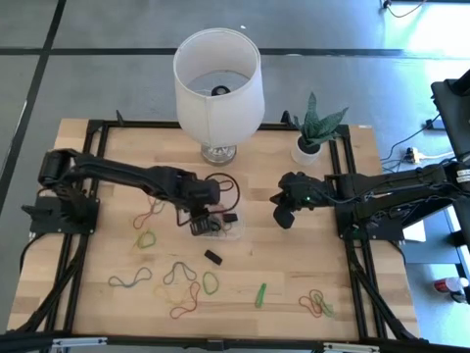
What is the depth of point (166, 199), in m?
0.733
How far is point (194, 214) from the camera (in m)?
0.868
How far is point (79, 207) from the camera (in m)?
0.905
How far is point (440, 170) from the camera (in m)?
0.695
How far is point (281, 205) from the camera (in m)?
0.867
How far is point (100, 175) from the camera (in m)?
0.670
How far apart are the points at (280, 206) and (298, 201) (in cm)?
5.2
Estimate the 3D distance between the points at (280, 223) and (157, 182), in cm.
37.0
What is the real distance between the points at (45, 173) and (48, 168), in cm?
1.2
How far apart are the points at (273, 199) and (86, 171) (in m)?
0.544
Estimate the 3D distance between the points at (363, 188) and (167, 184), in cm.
46.9
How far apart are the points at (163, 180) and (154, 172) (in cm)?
2.9
